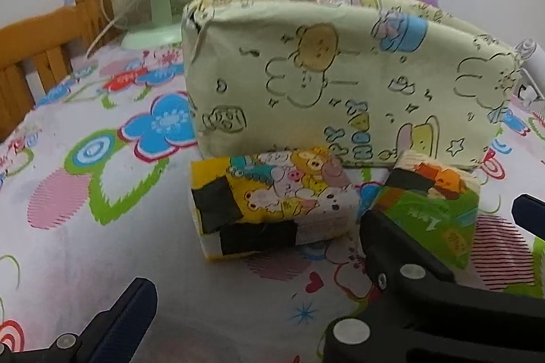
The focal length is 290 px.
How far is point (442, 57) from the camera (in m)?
0.117
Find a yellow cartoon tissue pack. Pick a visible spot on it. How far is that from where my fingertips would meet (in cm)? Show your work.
Where the fingertips would meet: pixel (273, 273), depth: about 13.1 cm
Yellow cartoon tissue pack: pixel (262, 201), depth: about 12.5 cm
Ahead = object depth - fingertip depth = 12.5 - 13.1 = -0.6 cm
Right of the fingertips: about -0.5 cm
Down from the fingertips: about -3.3 cm
Straight-line distance = sqrt(ahead^2 + right^2 + down^2) = sqrt((-0.6)^2 + (-0.5)^2 + (-3.3)^2) = 3.4 cm
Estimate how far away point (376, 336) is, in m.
0.053
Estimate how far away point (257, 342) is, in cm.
10.6
